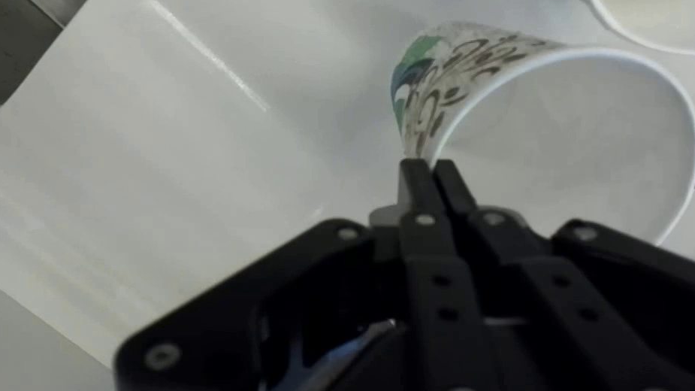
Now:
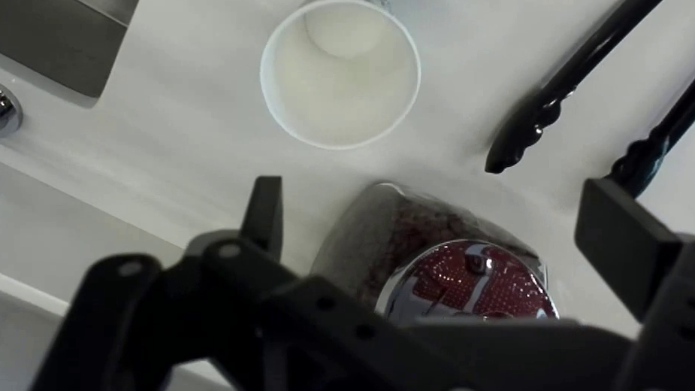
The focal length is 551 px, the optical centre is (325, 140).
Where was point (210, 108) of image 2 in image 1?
[154, 154]
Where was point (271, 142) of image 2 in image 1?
[224, 216]
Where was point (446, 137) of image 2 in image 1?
hidden
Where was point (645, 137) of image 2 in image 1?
hidden
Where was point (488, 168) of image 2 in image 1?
hidden
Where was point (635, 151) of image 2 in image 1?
hidden
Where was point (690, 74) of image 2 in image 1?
out of view
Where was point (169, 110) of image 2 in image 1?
[96, 144]
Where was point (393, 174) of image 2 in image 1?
hidden
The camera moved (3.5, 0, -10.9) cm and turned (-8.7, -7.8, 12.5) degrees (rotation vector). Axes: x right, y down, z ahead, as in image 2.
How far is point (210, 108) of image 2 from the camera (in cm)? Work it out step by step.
In image 1: (154, 154)
Lens distortion: small
With the camera's turn undone = (154, 154) rotated by (8.7, 7.8, -12.5) degrees = (230, 99)
Parallax in x = 230 − 210 = 20 px
Pixels from centre = 230 − 325 = -95 px
Depth = (focal length × move right − pixels from centre × move ahead) / parallax = (551 × 3.5 − (-95) × (-10.9)) / 20 = (1928.5 − 1035.5) / 20 = 893 / 20 = 44.6 cm
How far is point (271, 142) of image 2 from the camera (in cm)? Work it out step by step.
In image 1: (224, 216)
Lens distortion: small
With the camera's turn undone = (224, 216) rotated by (8.7, 7.8, -12.5) degrees = (310, 143)
Parallax in x = 310 − 271 = 39 px
Pixels from centre = 310 − 325 = -15 px
Depth = (focal length × move right − pixels from centre × move ahead) / parallax = (551 × 3.5 − (-15) × (-10.9)) / 39 = (1928.5 − 163.5) / 39 = 1765 / 39 = 45.3 cm
